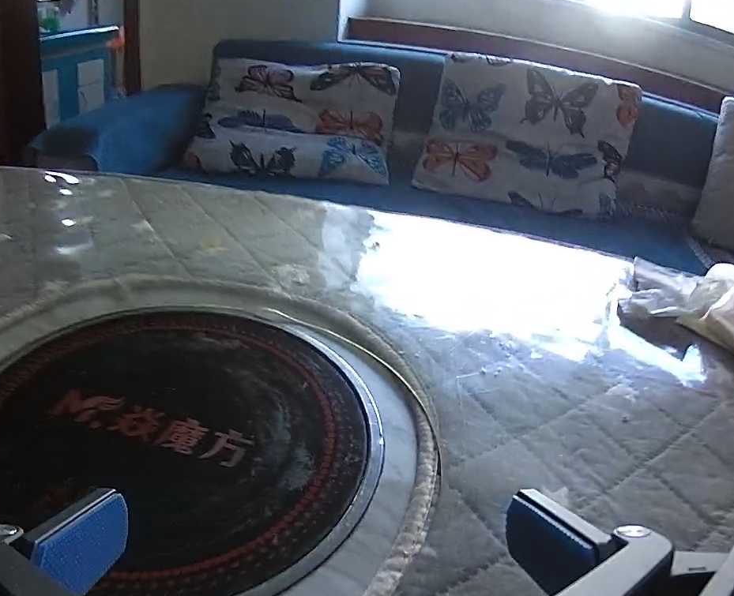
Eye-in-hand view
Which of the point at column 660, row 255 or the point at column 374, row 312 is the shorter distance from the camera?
The point at column 374, row 312.
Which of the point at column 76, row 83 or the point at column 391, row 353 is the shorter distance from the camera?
The point at column 391, row 353.
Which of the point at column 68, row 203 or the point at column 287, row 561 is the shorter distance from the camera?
The point at column 287, row 561.
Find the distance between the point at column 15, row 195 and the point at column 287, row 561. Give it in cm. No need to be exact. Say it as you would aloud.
Fifty-four centimetres.
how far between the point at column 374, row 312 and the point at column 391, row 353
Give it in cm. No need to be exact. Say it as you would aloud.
Five centimetres.
